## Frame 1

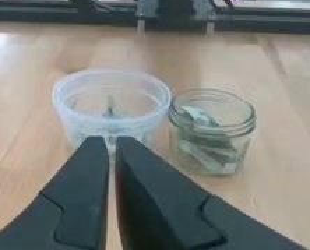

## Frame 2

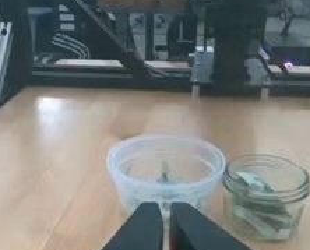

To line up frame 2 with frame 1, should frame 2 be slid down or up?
up
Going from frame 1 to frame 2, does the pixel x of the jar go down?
no
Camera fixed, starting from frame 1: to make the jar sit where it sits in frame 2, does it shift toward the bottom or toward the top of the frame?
toward the bottom
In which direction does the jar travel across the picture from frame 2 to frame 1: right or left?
left
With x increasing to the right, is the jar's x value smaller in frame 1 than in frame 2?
yes
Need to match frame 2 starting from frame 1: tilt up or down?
up
